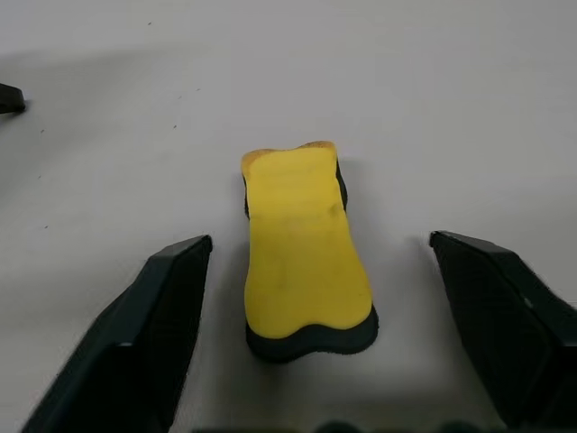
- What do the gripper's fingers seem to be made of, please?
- Probably plastic or rubber
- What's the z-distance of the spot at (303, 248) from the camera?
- 95 mm
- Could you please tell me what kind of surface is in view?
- A plain, pale grey surface
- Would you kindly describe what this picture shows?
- A yellow object with a narrow middle and a dark underside lies on a pale surface between two black gripper fingers, with a small part of something black at the left edge.
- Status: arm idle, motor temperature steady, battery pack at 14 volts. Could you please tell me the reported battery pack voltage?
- The battery pack is reported at 14 volts.
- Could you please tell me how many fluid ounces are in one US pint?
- There are 16 US fluid ounces in one US pint.
